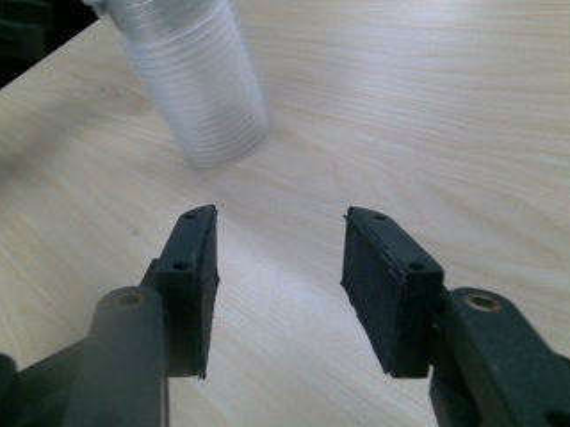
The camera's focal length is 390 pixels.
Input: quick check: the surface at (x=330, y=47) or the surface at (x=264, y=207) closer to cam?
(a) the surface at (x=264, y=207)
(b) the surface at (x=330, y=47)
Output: (a) the surface at (x=264, y=207)
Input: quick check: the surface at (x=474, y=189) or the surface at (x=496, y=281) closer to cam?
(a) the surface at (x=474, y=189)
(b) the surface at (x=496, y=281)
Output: (b) the surface at (x=496, y=281)
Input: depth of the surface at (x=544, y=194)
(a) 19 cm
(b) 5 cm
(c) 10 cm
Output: (a) 19 cm
